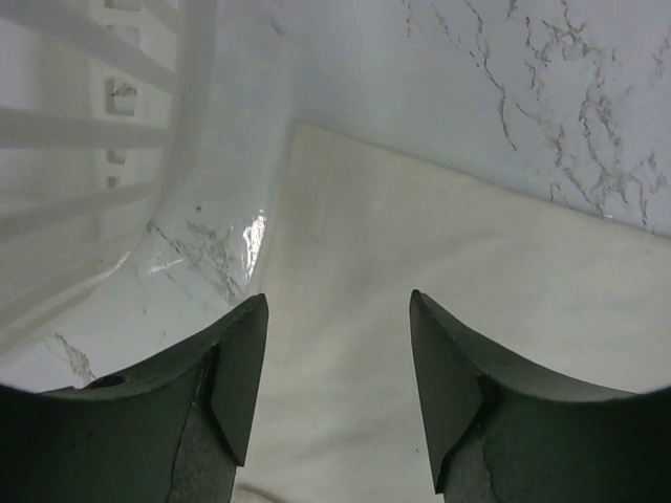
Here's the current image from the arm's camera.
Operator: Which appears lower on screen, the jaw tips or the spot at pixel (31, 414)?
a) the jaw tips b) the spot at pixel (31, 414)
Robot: b
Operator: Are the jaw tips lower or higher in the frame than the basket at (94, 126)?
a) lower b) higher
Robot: a
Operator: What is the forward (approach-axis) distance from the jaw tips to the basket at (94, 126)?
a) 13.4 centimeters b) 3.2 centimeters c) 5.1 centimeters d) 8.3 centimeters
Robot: d
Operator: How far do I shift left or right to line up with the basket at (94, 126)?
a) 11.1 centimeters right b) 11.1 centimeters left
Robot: b
